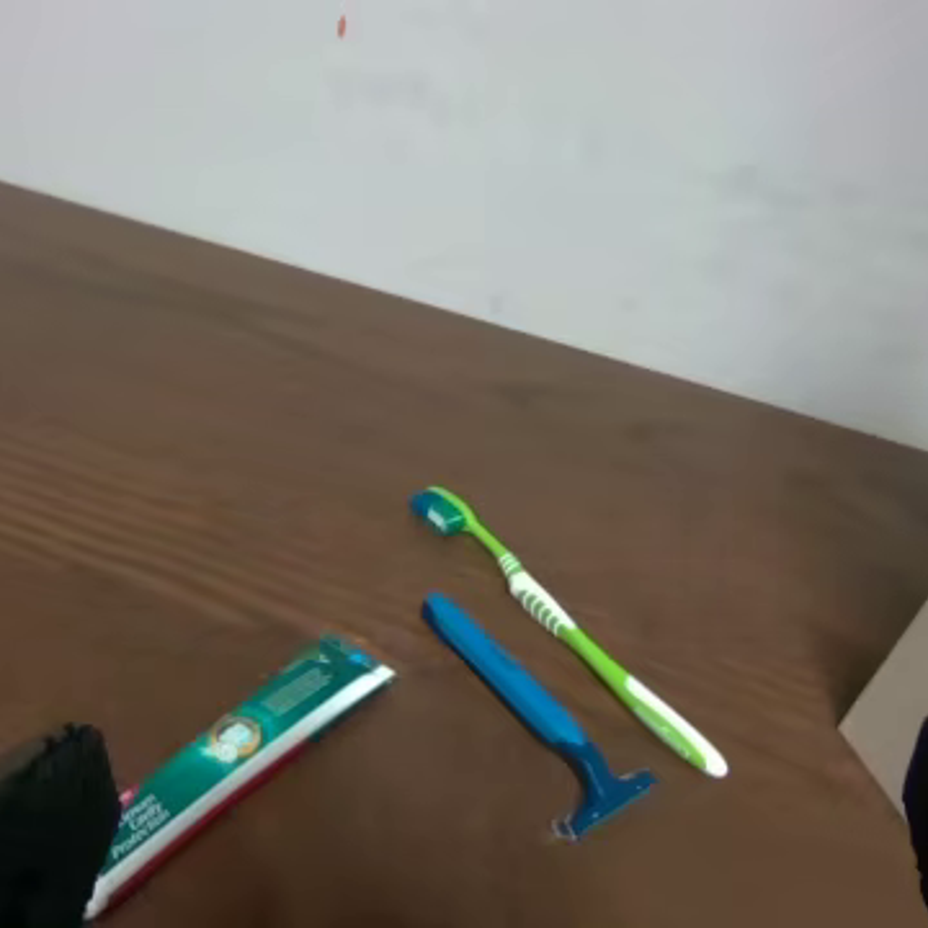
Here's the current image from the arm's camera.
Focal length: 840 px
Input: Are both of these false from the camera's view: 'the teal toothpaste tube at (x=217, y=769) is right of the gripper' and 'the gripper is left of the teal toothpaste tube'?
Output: Yes
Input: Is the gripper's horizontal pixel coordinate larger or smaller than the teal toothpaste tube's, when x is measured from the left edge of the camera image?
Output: Larger
